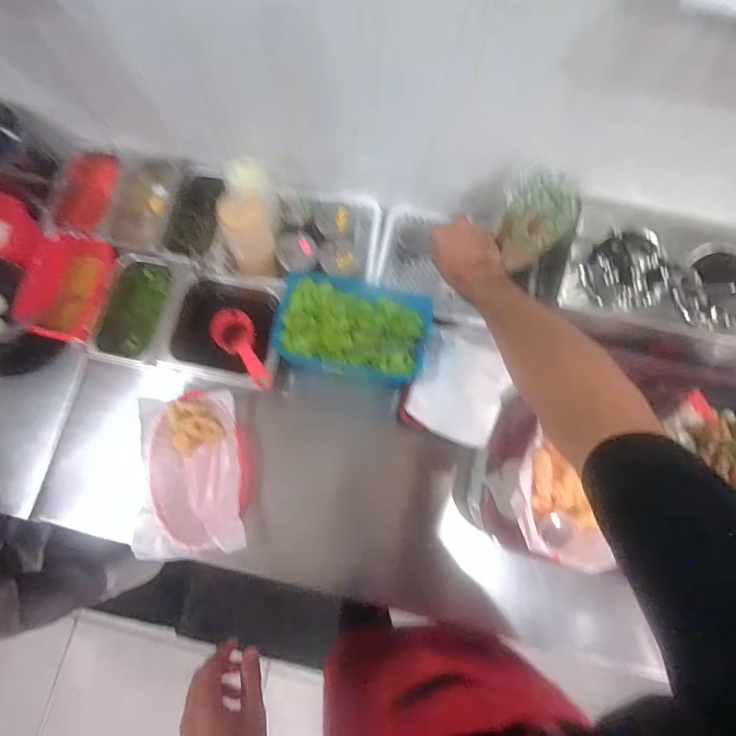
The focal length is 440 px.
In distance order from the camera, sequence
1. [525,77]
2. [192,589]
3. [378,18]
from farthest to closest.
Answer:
[192,589] → [525,77] → [378,18]

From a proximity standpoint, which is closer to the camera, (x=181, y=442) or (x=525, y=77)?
(x=525, y=77)

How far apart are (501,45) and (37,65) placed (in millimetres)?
602

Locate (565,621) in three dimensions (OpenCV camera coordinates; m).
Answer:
(0.281, 0.366, 0.638)

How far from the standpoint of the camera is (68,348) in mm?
649

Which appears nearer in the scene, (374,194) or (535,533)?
(535,533)

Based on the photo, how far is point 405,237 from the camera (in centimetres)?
71.7

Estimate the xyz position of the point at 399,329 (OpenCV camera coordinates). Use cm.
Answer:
(4.3, -5.4, 64.2)

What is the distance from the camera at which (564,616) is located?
2.100 feet

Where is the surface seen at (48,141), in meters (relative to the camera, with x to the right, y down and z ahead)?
(-0.505, -0.355, 0.671)

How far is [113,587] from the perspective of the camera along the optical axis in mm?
1238

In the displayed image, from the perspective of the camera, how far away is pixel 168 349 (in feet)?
2.116

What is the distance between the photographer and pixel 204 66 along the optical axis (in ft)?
1.806

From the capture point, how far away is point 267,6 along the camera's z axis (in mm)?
456

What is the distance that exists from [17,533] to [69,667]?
0.490 m

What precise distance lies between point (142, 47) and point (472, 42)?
0.405 m

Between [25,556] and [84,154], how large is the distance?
1204 mm

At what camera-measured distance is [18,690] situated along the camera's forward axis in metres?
1.235

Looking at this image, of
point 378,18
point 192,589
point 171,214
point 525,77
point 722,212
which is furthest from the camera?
point 192,589

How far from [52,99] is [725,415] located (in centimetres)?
105.5

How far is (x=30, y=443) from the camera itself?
65.4 centimetres

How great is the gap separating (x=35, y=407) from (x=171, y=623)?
103.6 centimetres

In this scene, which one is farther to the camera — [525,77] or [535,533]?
[535,533]
